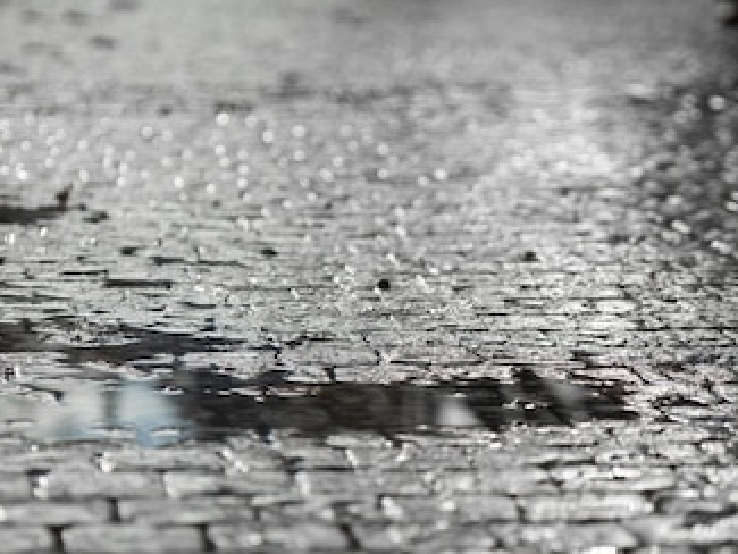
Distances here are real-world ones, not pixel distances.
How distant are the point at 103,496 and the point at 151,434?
0.36 metres

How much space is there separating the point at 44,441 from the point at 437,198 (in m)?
2.62

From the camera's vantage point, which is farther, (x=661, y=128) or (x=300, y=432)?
(x=661, y=128)

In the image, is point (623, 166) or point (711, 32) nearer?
point (623, 166)

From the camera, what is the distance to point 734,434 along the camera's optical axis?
3.88 metres

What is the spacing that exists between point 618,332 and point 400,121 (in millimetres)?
3159

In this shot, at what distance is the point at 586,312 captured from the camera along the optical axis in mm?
4848

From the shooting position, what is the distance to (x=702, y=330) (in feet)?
15.4

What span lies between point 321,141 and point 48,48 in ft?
9.17

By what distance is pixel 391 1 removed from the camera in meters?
13.2

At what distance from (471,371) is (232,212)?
171 centimetres

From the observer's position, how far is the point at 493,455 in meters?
3.72

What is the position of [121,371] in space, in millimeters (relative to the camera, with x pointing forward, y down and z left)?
(4220, 134, 352)

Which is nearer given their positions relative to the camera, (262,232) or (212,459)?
(212,459)

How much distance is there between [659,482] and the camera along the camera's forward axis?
11.7ft

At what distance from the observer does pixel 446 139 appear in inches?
290

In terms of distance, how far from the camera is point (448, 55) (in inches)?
391

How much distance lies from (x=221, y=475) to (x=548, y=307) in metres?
1.43

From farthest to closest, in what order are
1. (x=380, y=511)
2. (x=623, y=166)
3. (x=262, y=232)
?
(x=623, y=166), (x=262, y=232), (x=380, y=511)

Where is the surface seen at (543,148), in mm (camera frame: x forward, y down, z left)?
(7180, -310, -422)

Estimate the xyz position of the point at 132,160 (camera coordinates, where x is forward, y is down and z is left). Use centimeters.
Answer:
(674, -27, 54)

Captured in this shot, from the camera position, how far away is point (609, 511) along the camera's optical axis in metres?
3.41

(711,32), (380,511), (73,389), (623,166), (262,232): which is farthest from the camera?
(711,32)
